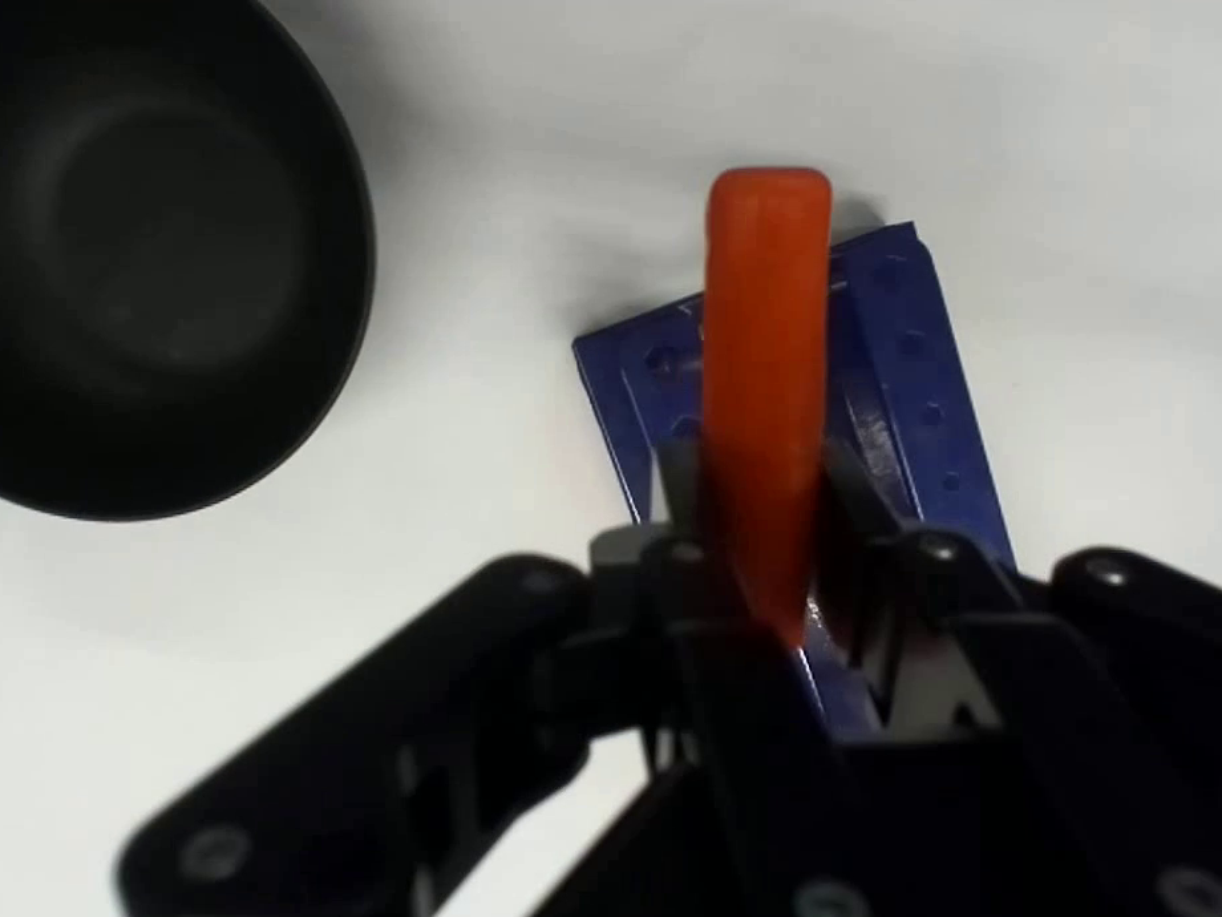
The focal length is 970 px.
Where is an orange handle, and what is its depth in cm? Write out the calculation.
Pixel: (772, 203)
Edges: (702, 405), (823, 408)
Size in the image = sqrt((823 - 702)**2 + (408 - 405)**2) = 121 px
Physical size ~ 1.8 cm
Distance = focal length * physical size / size in the image = 970 * 1.8 / 121 = 14.4 cm
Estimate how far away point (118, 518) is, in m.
0.347
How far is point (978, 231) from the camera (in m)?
0.378
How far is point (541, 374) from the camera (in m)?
0.389
